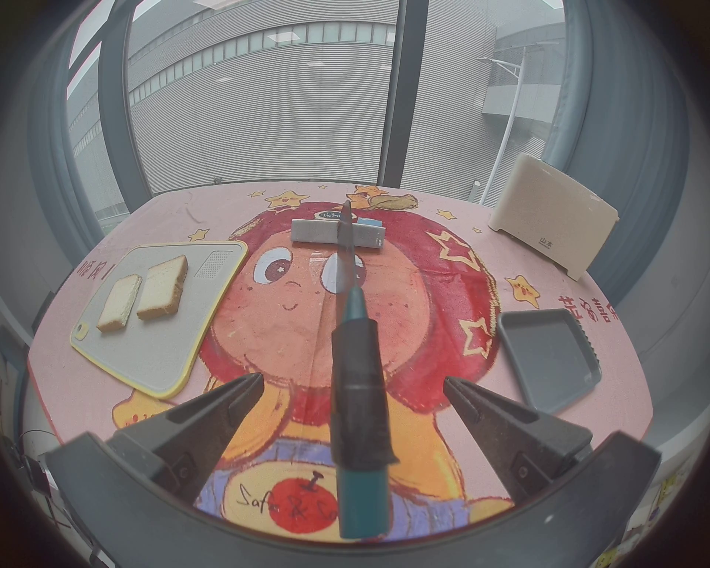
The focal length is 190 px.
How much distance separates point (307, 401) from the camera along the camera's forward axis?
0.114 m

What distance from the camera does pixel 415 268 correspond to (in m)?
0.217

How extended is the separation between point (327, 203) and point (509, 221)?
33.7 cm

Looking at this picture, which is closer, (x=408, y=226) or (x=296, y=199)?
(x=408, y=226)

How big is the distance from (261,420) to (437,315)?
0.165 metres

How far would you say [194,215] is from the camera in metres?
0.284

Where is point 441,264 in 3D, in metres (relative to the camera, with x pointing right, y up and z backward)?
(0.108, 0.026, -0.227)

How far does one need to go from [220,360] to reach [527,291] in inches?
13.88

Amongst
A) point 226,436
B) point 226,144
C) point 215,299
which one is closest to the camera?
point 226,436

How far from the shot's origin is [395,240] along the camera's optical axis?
0.837ft

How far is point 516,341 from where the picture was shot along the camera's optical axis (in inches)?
5.92

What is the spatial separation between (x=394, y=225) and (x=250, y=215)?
0.759ft

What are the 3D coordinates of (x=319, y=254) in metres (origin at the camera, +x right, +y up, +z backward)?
(-0.041, 0.035, -0.218)

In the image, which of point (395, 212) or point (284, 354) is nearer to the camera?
point (284, 354)

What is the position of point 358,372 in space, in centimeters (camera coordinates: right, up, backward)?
(0.1, -3.6, -7.6)

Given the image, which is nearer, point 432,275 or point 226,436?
point 226,436

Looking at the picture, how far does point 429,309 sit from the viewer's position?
0.176 meters

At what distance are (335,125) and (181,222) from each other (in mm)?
736

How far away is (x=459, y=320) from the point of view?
0.554 feet

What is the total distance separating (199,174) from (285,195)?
3.114ft

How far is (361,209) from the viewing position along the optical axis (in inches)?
12.37

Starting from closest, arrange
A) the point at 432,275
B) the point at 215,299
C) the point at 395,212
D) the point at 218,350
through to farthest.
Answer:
the point at 218,350, the point at 215,299, the point at 432,275, the point at 395,212

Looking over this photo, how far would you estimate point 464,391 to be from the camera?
0.250ft
